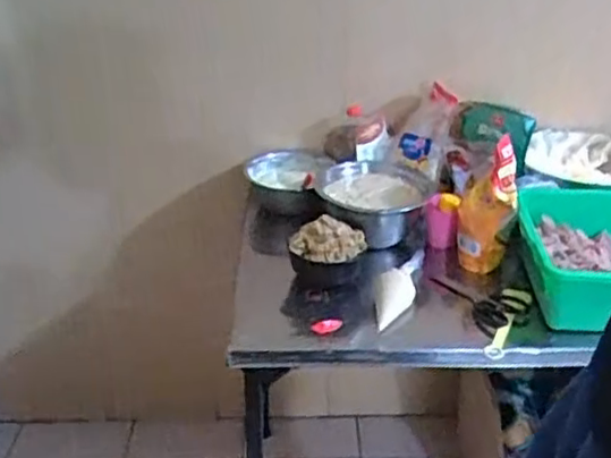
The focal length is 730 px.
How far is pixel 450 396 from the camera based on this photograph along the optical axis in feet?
6.837

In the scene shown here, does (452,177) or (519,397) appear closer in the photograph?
(452,177)

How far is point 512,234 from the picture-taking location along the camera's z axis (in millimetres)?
1364

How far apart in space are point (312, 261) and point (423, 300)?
0.272 m

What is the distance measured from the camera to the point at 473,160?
58.87 inches

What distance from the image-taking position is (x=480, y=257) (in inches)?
52.84

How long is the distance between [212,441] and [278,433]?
0.704 feet

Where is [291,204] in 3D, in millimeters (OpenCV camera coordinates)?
(-27, -49, 1470)

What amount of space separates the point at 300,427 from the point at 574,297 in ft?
3.225

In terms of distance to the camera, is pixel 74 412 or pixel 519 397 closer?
pixel 519 397

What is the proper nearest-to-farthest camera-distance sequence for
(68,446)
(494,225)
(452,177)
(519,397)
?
(494,225) → (452,177) → (519,397) → (68,446)

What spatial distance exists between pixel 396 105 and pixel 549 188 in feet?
1.294

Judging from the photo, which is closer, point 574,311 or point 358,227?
point 574,311

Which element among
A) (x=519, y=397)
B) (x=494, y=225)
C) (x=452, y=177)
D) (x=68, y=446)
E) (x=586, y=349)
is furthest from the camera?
(x=68, y=446)

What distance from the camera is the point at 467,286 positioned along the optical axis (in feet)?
4.465

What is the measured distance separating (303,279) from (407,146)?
1.383 feet

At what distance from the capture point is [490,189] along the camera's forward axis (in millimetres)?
1327

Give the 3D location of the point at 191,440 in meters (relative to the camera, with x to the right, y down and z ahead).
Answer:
(-0.309, 0.571, 1.991)

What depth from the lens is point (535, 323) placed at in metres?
1.226

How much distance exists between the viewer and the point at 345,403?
2.018 m

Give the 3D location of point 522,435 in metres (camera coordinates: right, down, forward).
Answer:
(0.472, 0.451, 1.594)

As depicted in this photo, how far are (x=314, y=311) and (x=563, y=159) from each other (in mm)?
778

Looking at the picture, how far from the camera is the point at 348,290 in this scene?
1304 mm
